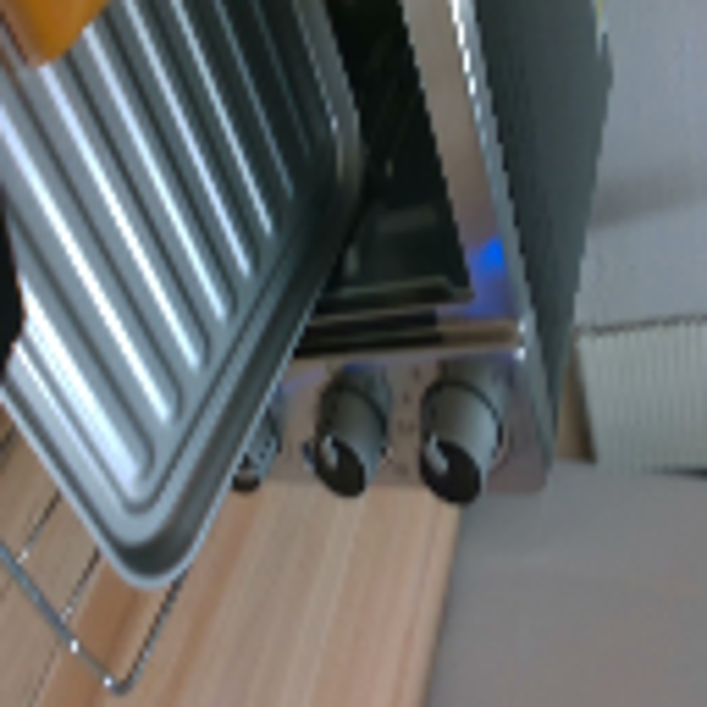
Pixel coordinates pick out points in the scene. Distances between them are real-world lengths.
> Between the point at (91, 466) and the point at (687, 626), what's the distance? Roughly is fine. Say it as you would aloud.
Fifty-five centimetres.
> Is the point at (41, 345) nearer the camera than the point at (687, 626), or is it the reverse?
The point at (41, 345).
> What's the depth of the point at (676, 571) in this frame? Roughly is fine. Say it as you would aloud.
Sixty-four centimetres.
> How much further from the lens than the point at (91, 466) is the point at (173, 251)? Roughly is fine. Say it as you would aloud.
Four centimetres.
